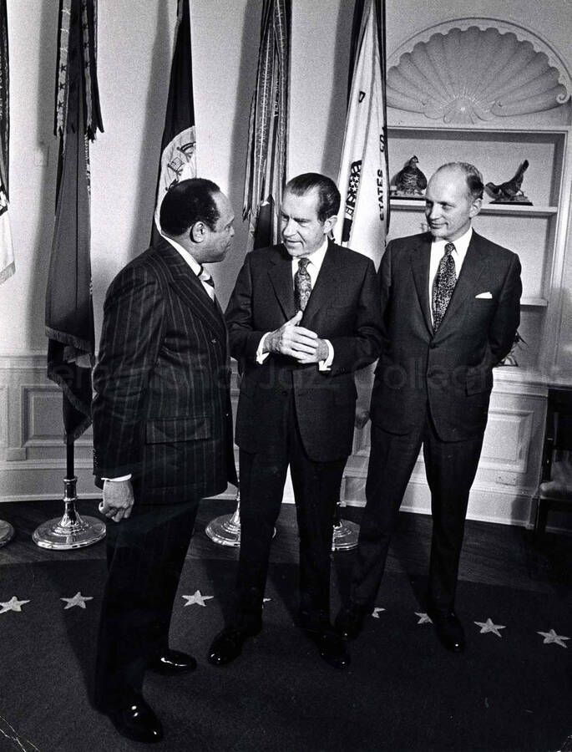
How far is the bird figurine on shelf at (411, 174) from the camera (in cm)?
338.3
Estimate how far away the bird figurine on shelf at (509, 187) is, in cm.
333.0
